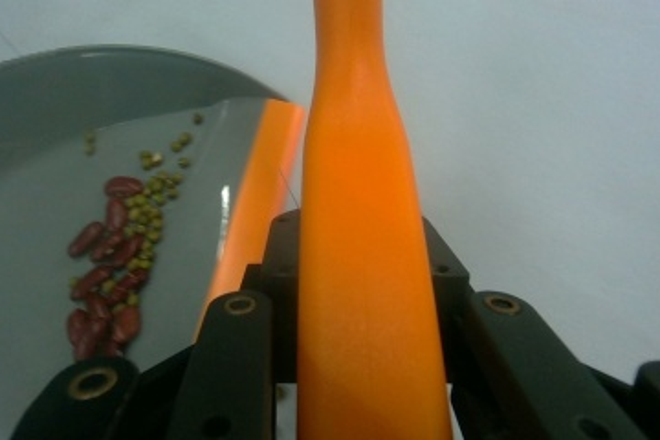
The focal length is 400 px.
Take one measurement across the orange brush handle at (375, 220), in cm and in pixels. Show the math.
Actual size ≈ 2.3 cm
Opposite edges: (301, 220), (420, 220)
Apparent size = 420 - 301 = 119 px
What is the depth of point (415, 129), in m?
0.16
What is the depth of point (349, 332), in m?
0.07
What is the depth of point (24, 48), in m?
0.22
